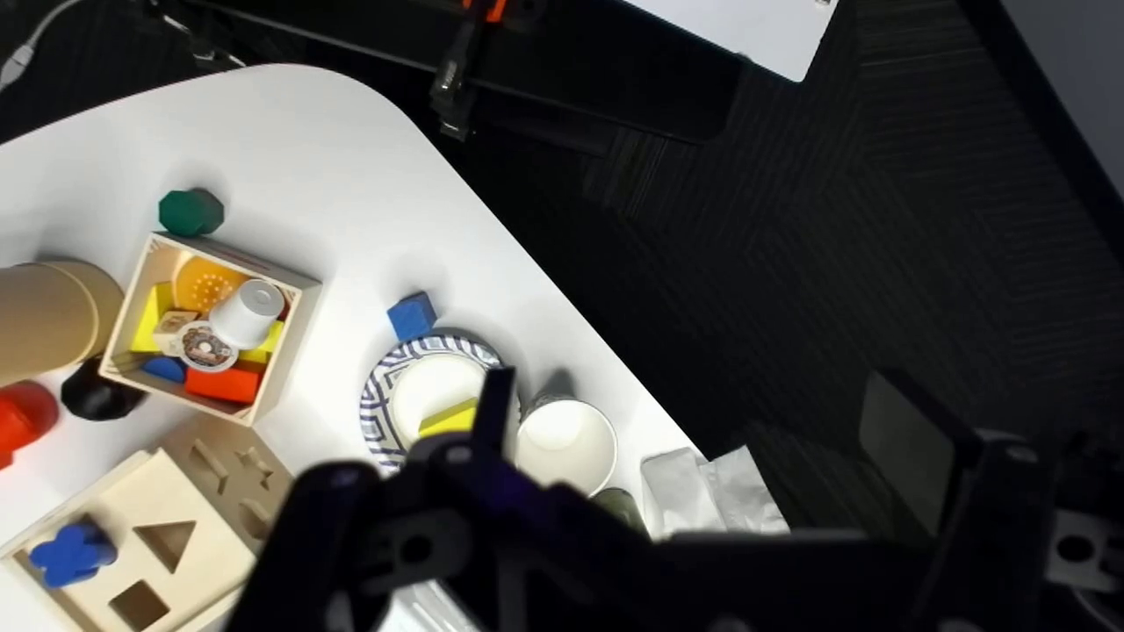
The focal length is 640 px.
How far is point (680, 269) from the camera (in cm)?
146.1
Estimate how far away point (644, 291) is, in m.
1.46
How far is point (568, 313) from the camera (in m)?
0.65
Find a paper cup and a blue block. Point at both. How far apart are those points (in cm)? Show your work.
Paper cup: pixel (567, 435), depth ≈ 56.4 cm
Blue block: pixel (411, 314), depth ≈ 57.0 cm
Gap across the image ≈ 17.4 cm
Depth gap = 57.0 − 56.4 = 0.6 cm
Total distance = √(gap across the image² + depth gap²) = √(17.4² + 0.6²) = 17.4 cm
